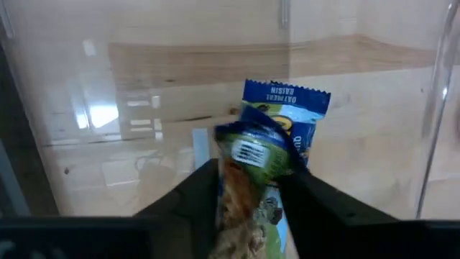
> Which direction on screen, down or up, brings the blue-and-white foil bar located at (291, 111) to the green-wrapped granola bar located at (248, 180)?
Down.
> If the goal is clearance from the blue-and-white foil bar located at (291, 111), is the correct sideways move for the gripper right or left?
Left.
